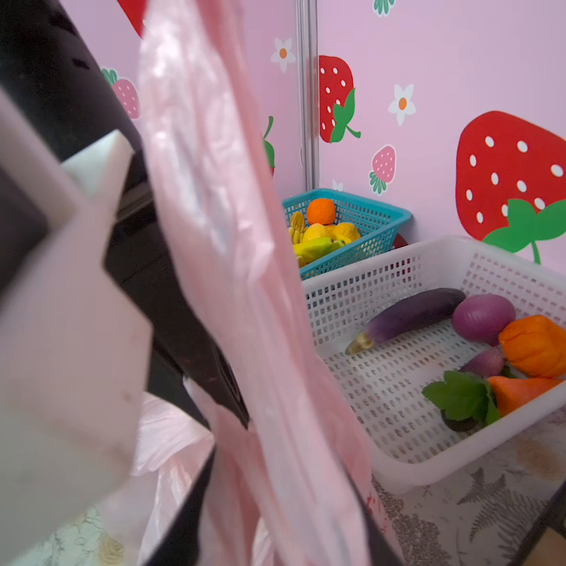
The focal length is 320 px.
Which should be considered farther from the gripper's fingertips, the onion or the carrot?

The onion

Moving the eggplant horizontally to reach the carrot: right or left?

Right

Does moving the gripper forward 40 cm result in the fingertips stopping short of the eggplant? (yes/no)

No

